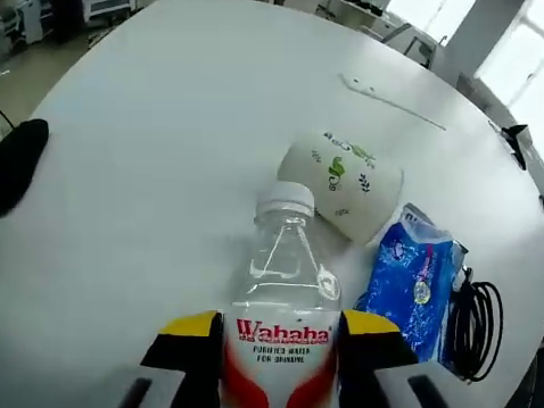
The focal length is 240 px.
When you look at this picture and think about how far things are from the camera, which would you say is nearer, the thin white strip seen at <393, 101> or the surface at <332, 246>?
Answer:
The surface at <332, 246>
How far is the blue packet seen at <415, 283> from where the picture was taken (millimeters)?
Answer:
About 155 mm
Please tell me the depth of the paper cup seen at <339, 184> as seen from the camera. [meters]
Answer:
About 0.154 m
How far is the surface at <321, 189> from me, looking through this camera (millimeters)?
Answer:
About 160 mm
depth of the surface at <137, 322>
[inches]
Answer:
About 4.7 in
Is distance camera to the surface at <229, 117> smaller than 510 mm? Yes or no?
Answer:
Yes
